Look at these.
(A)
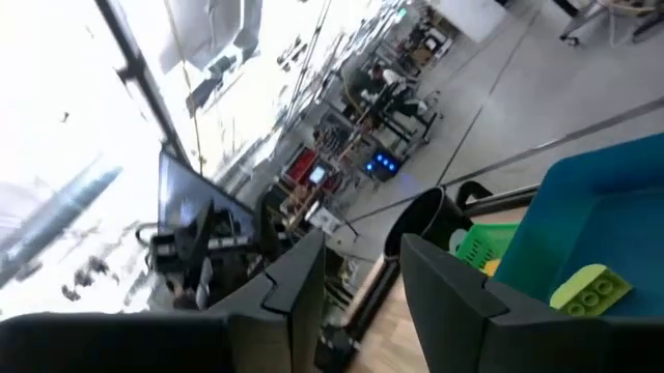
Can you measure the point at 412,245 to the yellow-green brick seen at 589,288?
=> 0.32 metres
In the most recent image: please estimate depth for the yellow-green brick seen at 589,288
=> 0.31 metres
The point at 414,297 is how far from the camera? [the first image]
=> 0.09 metres
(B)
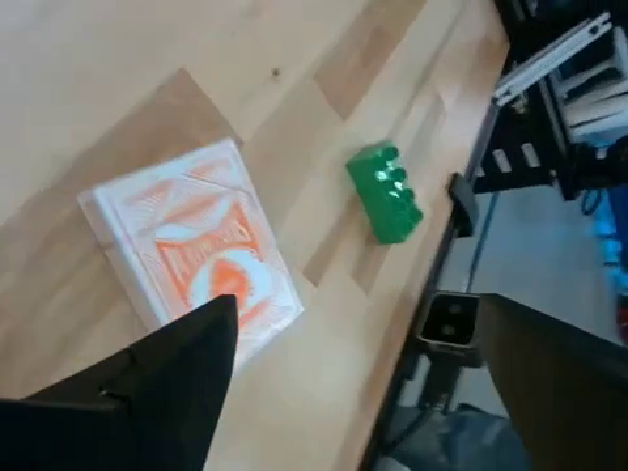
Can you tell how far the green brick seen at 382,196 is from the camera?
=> 0.28 metres
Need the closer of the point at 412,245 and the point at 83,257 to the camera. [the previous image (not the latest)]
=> the point at 412,245
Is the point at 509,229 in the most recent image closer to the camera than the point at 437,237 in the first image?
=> nope
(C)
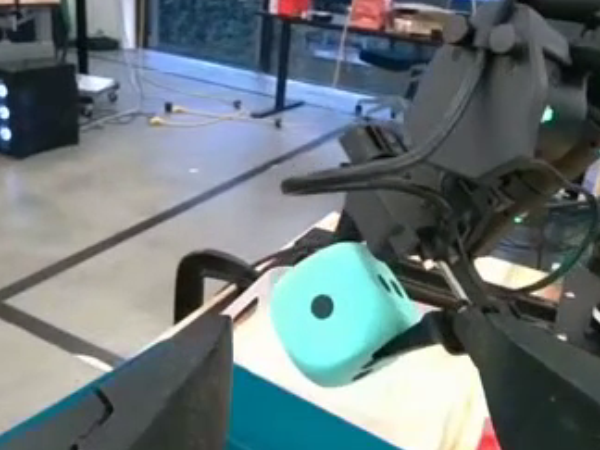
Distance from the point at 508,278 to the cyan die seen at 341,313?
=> 0.43 metres
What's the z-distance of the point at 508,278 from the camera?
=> 0.76 metres
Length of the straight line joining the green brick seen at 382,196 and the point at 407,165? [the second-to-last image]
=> 0.07 metres
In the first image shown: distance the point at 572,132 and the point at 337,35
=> 3.32 metres
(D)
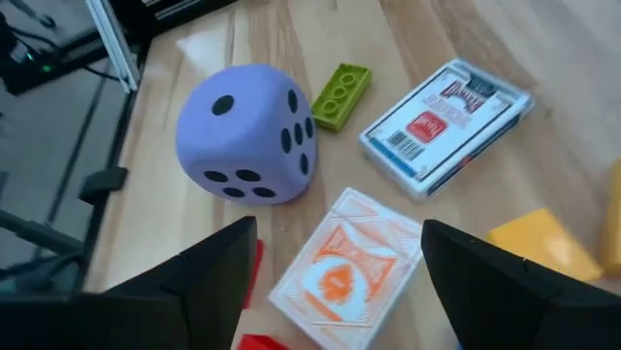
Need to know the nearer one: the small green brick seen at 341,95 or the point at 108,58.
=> the small green brick seen at 341,95
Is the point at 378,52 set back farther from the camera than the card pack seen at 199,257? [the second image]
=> yep
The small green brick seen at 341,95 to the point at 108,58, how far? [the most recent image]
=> 0.42 metres
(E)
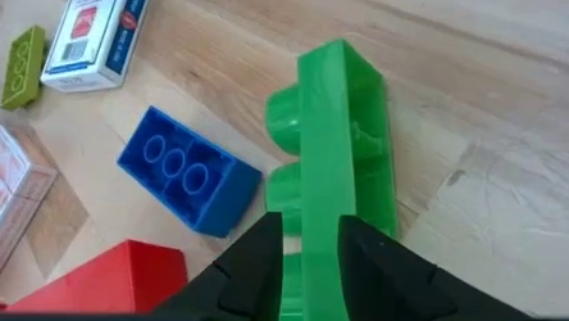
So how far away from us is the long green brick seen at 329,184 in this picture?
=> 0.13 metres
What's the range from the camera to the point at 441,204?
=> 0.14 metres
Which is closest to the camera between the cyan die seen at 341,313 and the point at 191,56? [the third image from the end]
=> the cyan die seen at 341,313
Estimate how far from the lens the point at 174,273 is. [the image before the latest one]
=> 0.06 metres
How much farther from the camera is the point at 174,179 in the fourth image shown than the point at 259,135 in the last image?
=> 0.13 metres
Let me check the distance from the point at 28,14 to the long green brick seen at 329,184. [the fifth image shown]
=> 0.37 metres
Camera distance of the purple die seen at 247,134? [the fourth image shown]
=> 0.19 metres
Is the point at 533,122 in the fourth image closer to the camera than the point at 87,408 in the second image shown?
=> nope
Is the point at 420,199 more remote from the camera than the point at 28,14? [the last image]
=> nope
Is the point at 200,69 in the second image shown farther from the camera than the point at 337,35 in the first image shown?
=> nope
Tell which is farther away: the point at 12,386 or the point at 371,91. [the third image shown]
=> the point at 371,91
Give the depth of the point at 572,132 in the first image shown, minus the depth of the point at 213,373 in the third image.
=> 2.05 metres
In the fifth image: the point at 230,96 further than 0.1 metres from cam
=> yep
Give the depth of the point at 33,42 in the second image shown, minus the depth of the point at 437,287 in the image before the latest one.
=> 0.06 metres
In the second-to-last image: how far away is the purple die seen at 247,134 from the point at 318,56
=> 0.17 metres
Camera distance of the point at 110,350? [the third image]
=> 1.93 metres
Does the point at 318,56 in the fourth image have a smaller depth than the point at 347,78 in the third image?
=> yep
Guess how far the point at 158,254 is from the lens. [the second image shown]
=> 0.16 metres
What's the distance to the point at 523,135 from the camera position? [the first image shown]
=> 2.66 metres
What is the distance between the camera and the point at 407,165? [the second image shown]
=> 0.34 metres
